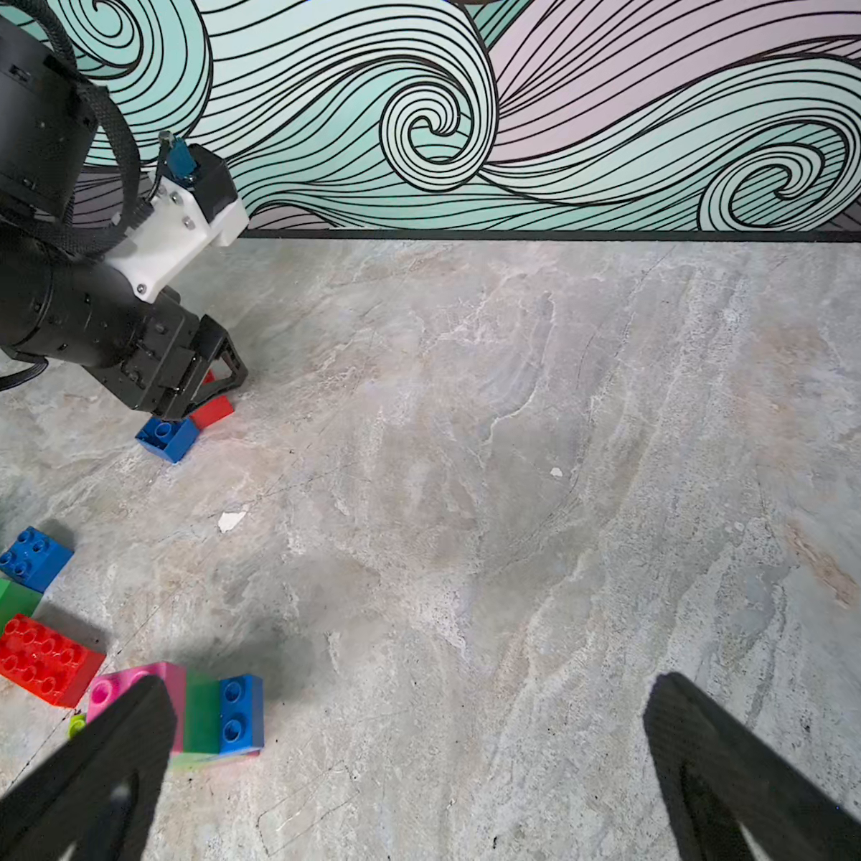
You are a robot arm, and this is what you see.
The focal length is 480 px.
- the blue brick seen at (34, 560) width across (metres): 0.038
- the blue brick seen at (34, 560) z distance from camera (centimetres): 34.2
